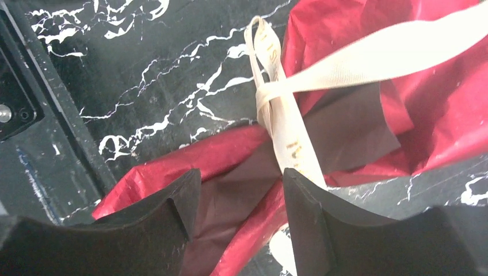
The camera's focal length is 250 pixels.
To land on the cream ribbon located at x=412, y=45, should the red paper located at x=442, y=137 move up or down on screen? up
Along the image's horizontal axis, which side of the cream ribbon located at x=412, y=45 do the jaws fall on? left
Centring the red paper located at x=442, y=137 horizontally in the frame: does it need to travel right or left? left
If the gripper moves 7 centimeters forward, will its fingertips undershoot the cream ribbon located at x=412, y=45? (Y/N) N
